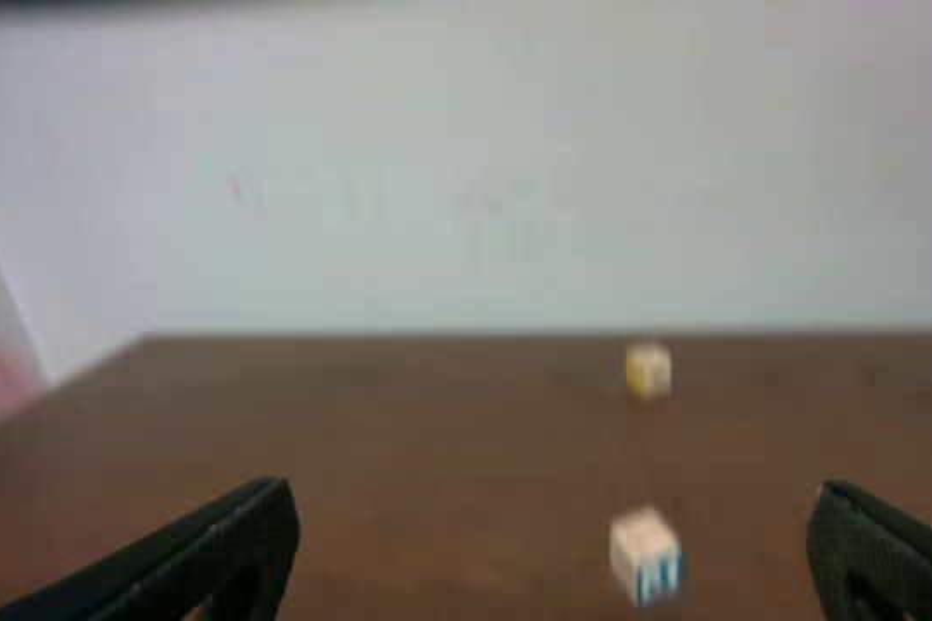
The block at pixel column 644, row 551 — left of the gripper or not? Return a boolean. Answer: False
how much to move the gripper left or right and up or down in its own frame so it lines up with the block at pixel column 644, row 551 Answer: 5.4 centimeters to the right, then 18.4 centimeters down.
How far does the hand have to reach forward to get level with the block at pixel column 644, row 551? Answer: 14.9 centimeters.
